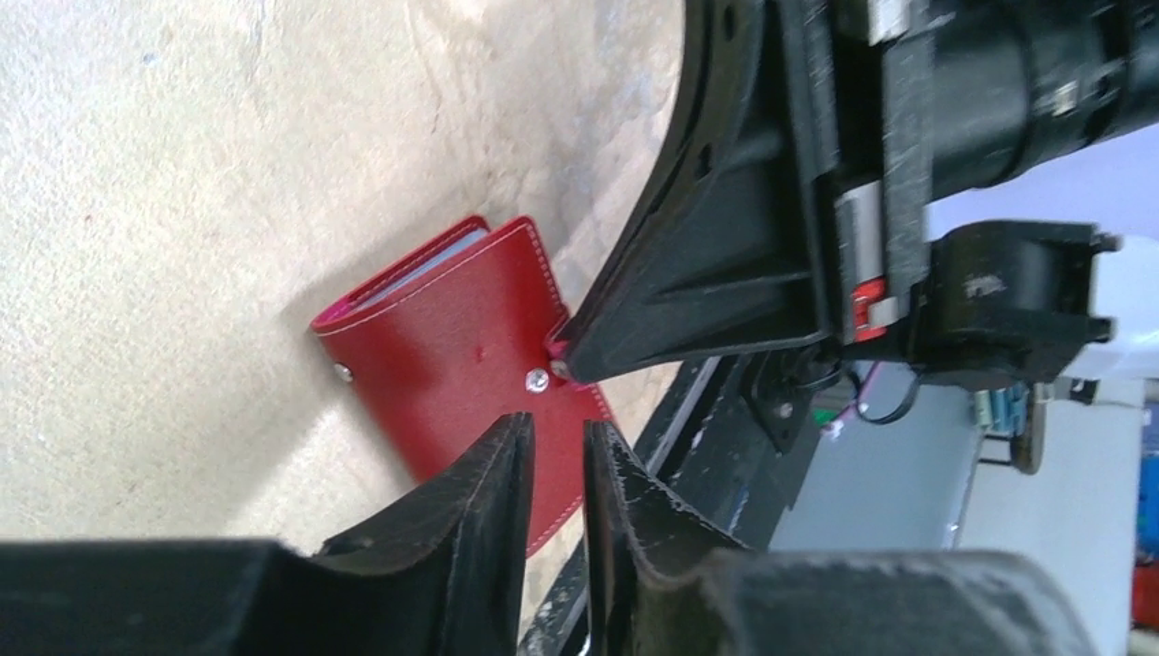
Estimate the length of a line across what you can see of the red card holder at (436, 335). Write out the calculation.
Physical size ≈ 11.0 cm
Edge pixels: (409, 255), (576, 506)
Apparent size = √((576 - 409)² + (506 - 255)²) = 301 px
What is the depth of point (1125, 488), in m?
2.179
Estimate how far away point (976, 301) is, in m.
0.306
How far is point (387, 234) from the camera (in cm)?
19.2
